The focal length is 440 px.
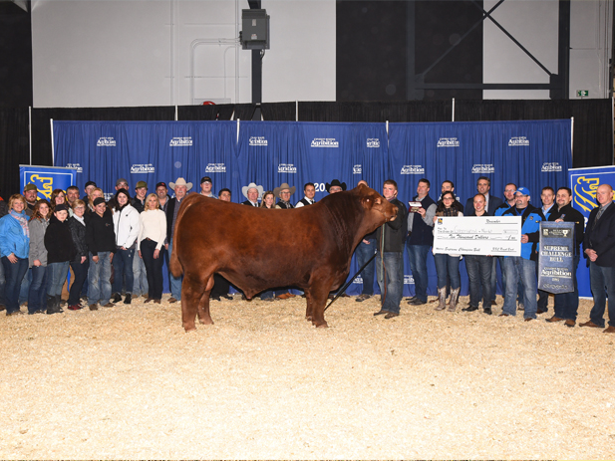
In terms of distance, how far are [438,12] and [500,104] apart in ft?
11.0

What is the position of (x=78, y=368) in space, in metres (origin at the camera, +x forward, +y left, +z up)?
(3.87, 2.03, -1.23)

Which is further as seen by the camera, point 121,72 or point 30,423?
point 121,72

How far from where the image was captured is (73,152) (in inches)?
330

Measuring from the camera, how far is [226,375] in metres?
3.72

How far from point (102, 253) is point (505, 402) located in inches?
224

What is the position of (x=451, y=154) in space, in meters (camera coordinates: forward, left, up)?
(8.39, -2.73, 1.44)

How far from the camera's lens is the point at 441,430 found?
282 centimetres

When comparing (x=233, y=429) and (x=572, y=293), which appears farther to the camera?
(x=572, y=293)

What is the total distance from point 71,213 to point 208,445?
17.6ft

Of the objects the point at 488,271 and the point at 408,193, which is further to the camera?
the point at 408,193

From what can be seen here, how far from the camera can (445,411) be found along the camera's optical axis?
3091mm

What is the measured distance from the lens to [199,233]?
4.80 meters

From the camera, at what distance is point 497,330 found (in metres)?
5.35

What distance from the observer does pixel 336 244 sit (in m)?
5.18

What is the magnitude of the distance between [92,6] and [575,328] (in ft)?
41.1

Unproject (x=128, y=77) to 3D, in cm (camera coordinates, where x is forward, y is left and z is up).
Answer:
(1114, 457, 391)

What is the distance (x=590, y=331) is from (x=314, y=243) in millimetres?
3502

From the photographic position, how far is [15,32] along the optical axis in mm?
11151

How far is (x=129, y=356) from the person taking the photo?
13.9 ft

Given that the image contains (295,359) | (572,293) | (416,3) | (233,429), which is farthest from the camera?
(416,3)

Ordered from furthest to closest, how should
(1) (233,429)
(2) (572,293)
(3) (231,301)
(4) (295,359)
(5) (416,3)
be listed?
(5) (416,3)
(3) (231,301)
(2) (572,293)
(4) (295,359)
(1) (233,429)

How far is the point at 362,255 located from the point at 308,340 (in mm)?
2763
